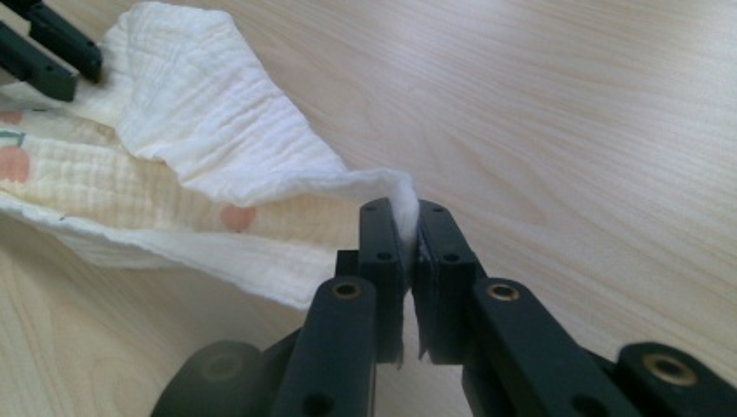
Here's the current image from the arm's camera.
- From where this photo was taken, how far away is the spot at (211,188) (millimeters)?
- 170 millimeters
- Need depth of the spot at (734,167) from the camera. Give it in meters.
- 0.183 meters
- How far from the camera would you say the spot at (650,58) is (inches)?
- 9.2 inches
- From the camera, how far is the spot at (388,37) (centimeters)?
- 26.1 centimeters
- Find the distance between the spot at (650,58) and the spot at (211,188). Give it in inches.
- 10.6 inches
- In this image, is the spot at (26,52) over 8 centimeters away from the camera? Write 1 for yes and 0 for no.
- 1
